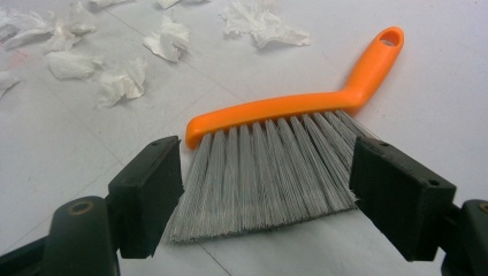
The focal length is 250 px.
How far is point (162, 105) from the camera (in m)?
0.186
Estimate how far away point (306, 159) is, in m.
0.144
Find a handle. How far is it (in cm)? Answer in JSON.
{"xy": [373, 66], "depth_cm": 18.6}
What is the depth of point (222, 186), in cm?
13.6
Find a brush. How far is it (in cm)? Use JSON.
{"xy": [266, 181], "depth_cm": 13.7}
